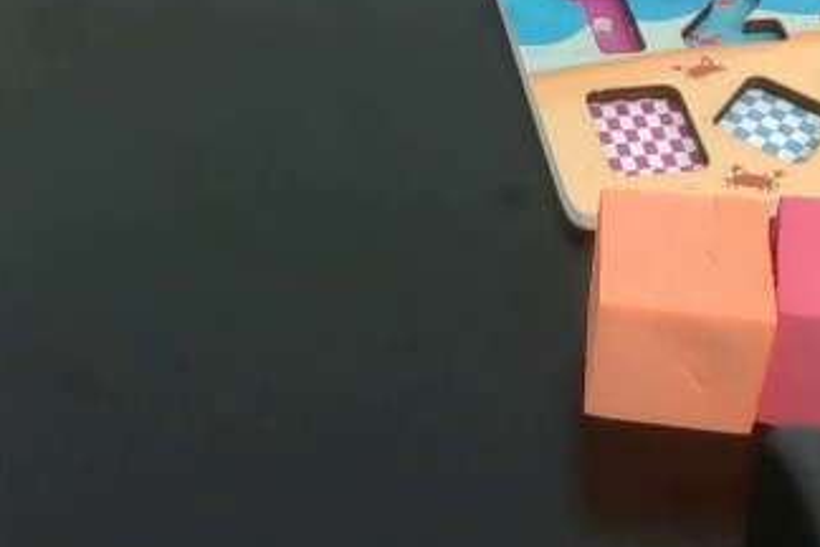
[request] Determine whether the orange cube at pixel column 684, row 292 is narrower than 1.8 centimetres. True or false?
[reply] false
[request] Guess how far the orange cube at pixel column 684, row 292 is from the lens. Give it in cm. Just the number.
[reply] 32.8
